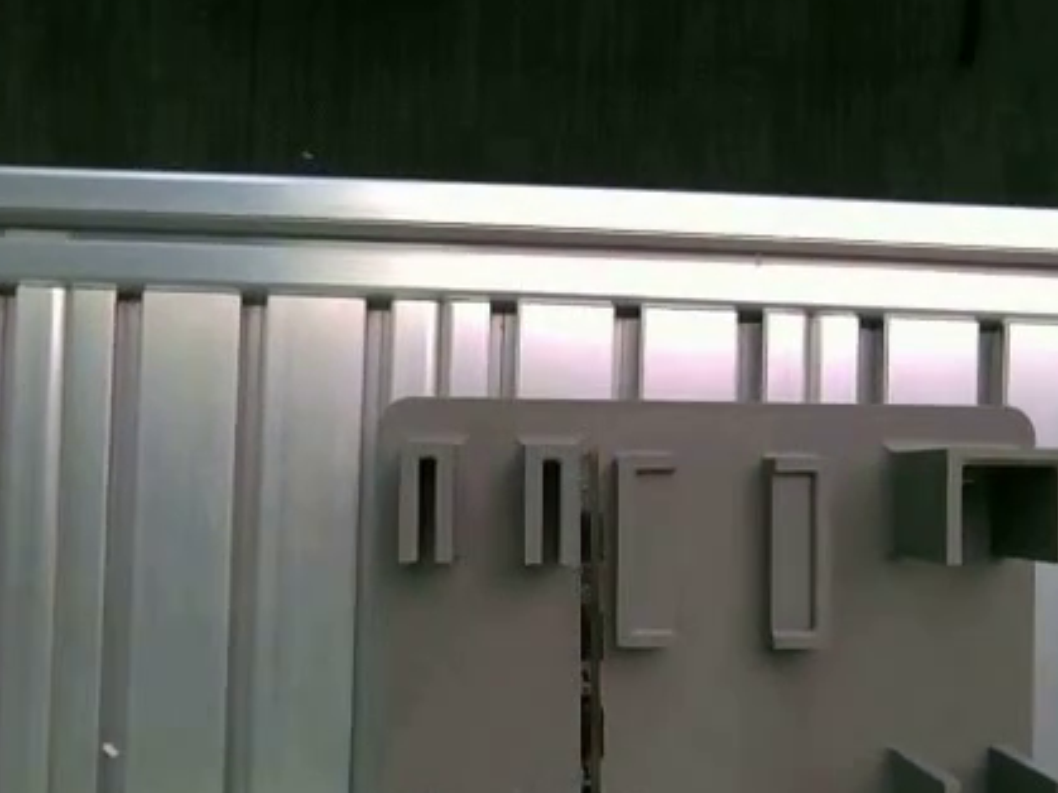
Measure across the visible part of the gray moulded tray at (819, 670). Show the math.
Real size: about 21.3 cm
Edges: (359, 693), (1030, 702)
Apparent size = sqrt((1030 - 359)^2 + (702 - 693)^2) = 671 px
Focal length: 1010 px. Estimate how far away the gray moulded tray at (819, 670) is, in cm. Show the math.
Depth = focal length * real size / apparent size = 1010 * 21.3 / 671 = 32.1 cm
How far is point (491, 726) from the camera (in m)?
0.311
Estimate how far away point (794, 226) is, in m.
0.321
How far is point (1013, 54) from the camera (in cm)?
116.5
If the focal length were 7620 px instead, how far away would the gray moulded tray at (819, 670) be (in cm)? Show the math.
Depth = focal length * real size / apparent size = 7620 * 21.3 / 671 = 241.9 cm
